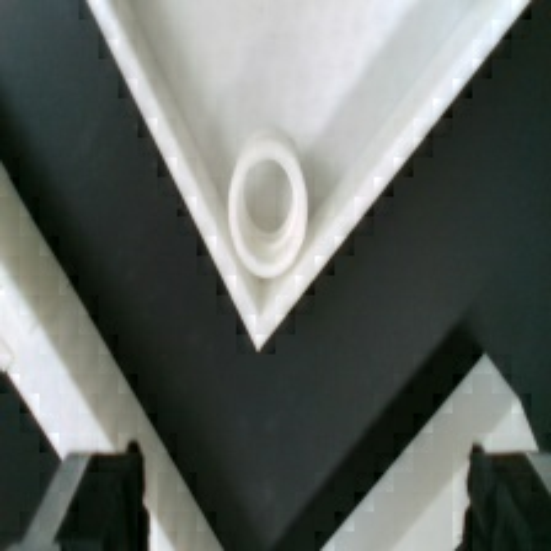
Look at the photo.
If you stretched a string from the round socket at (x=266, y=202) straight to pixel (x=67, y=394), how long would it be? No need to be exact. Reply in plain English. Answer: About 4 in apart.
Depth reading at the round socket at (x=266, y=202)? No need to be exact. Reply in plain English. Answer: Its depth is about 7 in.
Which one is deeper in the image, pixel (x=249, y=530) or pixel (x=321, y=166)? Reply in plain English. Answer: It would be pixel (x=249, y=530).
